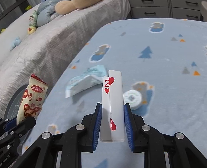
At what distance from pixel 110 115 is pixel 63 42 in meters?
0.631

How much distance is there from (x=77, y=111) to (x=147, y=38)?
0.973ft

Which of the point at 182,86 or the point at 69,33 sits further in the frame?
the point at 69,33

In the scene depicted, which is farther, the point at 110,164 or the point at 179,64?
the point at 179,64

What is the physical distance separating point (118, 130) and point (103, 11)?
924mm

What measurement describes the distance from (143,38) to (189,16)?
0.974 meters

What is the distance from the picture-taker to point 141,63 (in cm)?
26.2

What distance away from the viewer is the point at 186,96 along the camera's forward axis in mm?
171

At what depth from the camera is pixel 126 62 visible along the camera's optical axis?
0.935 ft

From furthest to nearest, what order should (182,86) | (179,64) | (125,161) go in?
(179,64), (182,86), (125,161)

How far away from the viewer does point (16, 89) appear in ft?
1.521

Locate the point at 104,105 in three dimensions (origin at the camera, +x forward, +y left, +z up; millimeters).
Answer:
(126, -1, -24)

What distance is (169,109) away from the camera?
0.173 metres

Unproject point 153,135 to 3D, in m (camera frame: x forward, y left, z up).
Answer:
(0.067, -0.034, -0.037)

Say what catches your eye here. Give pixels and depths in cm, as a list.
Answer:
- white round cap (133, 99): 20.4 cm
- blue patterned blanket (186, 65): 20.7 cm
- pale blue tissue packet (85, 82): 25.4 cm

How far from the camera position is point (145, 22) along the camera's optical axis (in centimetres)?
39.0

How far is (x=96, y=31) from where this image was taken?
2.555 feet

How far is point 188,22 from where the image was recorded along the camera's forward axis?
0.298 m
